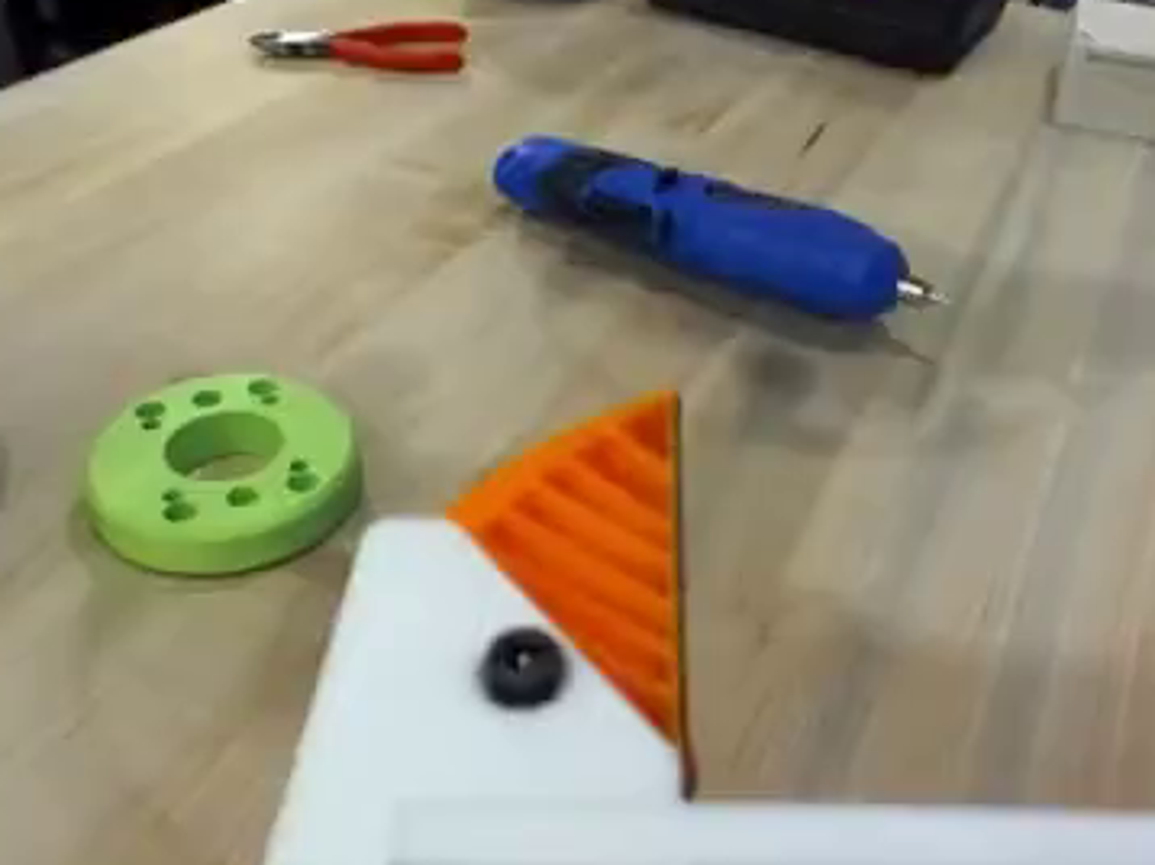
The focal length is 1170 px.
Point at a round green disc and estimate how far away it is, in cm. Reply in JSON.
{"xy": [220, 485], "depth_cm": 38.3}
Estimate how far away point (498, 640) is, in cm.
13.4
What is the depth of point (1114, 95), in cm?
71.3
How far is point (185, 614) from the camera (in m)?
0.365
